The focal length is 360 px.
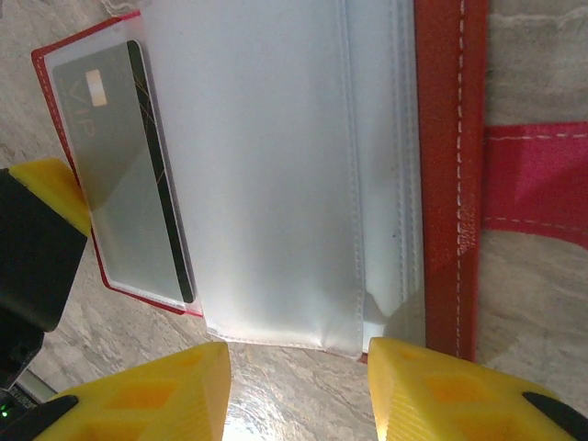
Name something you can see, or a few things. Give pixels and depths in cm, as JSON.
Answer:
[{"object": "open card holder", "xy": [449, 183], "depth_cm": 7.7}]

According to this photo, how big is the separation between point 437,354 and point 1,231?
0.134 meters

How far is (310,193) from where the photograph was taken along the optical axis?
91 mm

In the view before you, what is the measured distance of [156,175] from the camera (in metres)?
0.116

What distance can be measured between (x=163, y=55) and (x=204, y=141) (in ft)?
0.084

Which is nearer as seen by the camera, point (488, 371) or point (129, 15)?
point (488, 371)

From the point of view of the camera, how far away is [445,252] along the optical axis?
0.269 feet

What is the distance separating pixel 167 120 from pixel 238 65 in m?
0.030

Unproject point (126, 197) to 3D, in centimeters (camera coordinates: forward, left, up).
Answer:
(12.9, 6.1, 0.8)

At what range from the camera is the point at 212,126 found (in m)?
0.097

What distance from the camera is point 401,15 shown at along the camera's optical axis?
0.235ft

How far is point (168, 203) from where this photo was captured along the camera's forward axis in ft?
0.386

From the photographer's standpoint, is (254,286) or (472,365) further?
(254,286)

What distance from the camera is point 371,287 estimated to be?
9.3 centimetres

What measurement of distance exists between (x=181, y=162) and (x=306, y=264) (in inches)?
1.91

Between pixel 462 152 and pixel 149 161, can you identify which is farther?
pixel 149 161

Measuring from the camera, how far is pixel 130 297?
170 millimetres

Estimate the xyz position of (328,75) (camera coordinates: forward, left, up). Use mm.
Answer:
(80, -7, 32)
